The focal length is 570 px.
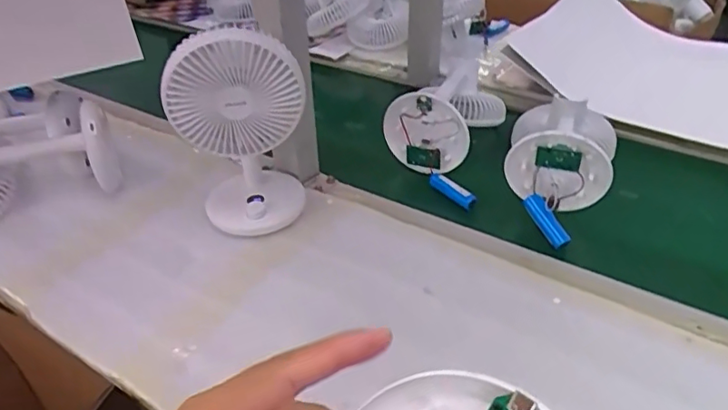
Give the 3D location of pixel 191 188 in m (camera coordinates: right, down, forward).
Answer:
(-0.216, -0.021, 0.716)

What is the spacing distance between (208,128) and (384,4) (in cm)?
51.4

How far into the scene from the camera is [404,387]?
8.83 inches

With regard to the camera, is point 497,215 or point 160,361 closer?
point 160,361

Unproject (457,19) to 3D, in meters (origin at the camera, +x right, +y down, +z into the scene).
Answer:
(0.150, -0.298, 0.923)

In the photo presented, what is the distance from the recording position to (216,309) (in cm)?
55.9

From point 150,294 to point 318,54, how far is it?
0.639 m

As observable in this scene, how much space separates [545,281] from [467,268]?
0.079 m

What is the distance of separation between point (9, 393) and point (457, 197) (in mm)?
847

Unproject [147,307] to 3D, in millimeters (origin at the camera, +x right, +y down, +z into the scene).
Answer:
(-216, 102, 574)

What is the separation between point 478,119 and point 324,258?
328 mm

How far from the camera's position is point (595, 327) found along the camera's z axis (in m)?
0.501

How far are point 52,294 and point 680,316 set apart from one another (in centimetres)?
62.3

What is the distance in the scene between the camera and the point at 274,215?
0.634m

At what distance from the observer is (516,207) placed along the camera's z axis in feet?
2.139

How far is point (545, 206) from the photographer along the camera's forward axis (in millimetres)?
619

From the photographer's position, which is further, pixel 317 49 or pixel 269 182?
pixel 317 49

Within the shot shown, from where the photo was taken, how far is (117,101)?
105.2 cm

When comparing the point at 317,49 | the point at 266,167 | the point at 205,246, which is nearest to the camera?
the point at 205,246

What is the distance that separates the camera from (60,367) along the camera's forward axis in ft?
3.218

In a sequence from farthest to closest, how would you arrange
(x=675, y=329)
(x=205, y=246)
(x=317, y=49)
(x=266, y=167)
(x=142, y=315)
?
(x=317, y=49)
(x=266, y=167)
(x=205, y=246)
(x=142, y=315)
(x=675, y=329)

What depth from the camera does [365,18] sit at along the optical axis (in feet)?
3.201

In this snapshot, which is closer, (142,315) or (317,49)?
(142,315)
